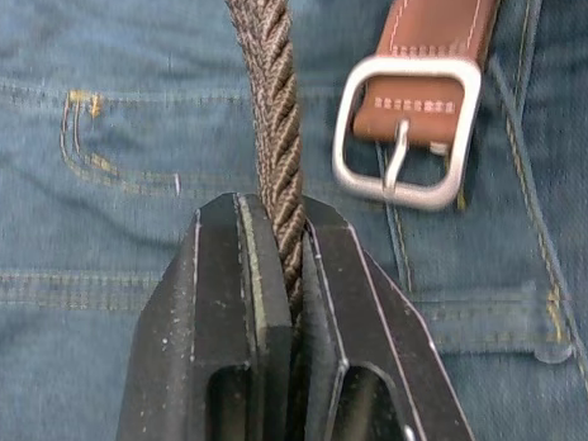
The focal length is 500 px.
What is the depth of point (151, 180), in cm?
19.6
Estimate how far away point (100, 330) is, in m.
0.18
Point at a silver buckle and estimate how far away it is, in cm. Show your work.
Position in the image: (387, 189)
Edge pixels: (389, 202), (418, 58)
Span in the image = sqrt((418 - 389)^2 + (202 - 58)^2) = 147 px
True span ≈ 4.5 cm
Distance = focal length * true span / span in the image = 500 * 4.5 / 147 = 15.3 cm
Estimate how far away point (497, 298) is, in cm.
13.5
